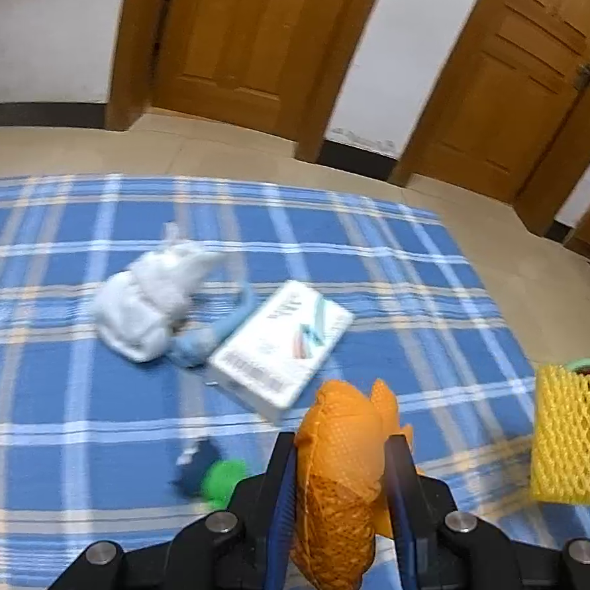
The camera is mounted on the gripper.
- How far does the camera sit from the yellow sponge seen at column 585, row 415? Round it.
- 19cm
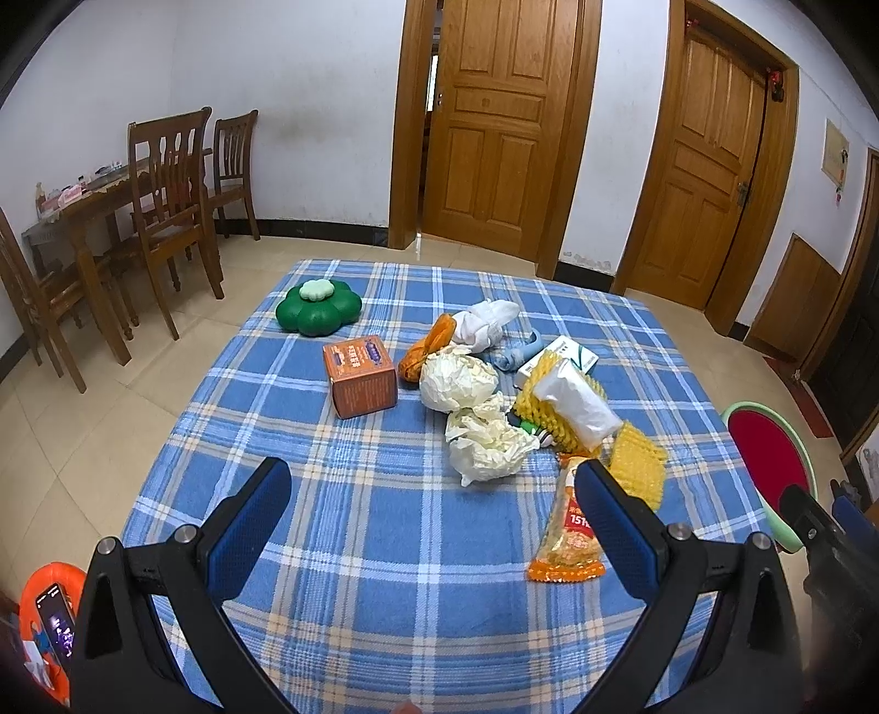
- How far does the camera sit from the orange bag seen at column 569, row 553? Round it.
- 17cm
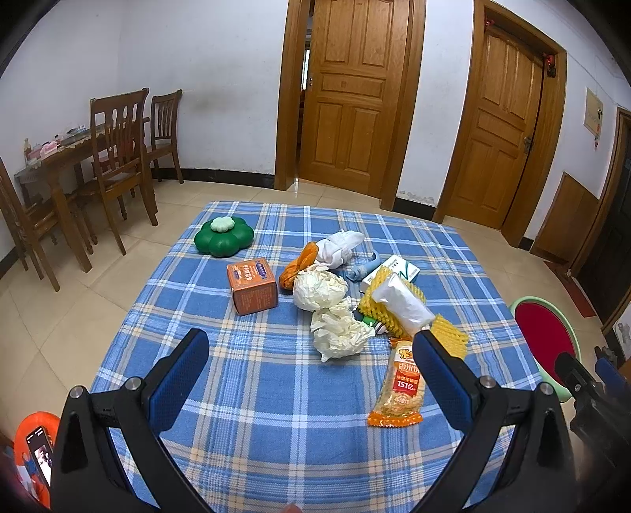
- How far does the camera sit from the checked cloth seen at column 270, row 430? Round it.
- 17cm
